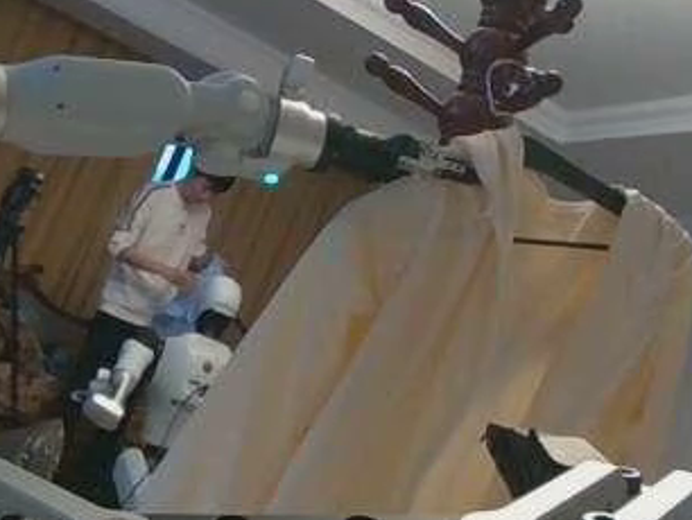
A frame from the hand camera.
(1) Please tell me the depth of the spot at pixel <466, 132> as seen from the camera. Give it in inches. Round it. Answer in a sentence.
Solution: The z-distance from the camera to the spot at pixel <466, 132> is 45 inches.
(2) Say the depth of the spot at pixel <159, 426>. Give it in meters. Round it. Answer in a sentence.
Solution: The camera sees the spot at pixel <159, 426> at a depth of 2.88 meters.
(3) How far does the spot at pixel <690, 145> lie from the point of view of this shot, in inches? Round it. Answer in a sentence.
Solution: The distance between the lens and the spot at pixel <690, 145> is 157 inches.
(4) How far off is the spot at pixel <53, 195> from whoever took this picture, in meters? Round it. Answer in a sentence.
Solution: Seen from the camera, the spot at pixel <53, 195> lies at a depth of 4.93 meters.
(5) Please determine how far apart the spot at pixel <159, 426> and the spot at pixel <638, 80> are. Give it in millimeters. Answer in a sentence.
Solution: Between the spot at pixel <159, 426> and the spot at pixel <638, 80>, the distance is 2459 millimeters.
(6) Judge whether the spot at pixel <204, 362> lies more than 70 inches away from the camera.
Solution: yes
